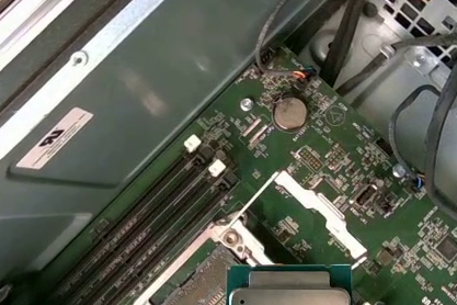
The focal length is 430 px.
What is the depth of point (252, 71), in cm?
27.2
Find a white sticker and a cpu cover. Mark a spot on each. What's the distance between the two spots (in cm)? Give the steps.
White sticker: pixel (52, 137), depth ≈ 15.7 cm
Cpu cover: pixel (322, 205), depth ≈ 26.0 cm
Gap in the image plane ≈ 12.0 cm
Depth gap = 26.0 − 15.7 = 10.3 cm
Straight-line distance = √(gap in the image plane² + depth gap²) = √(12.0² + 10.3²) = 15.8 cm
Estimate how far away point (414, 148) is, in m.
0.274
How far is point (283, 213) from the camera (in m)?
0.261
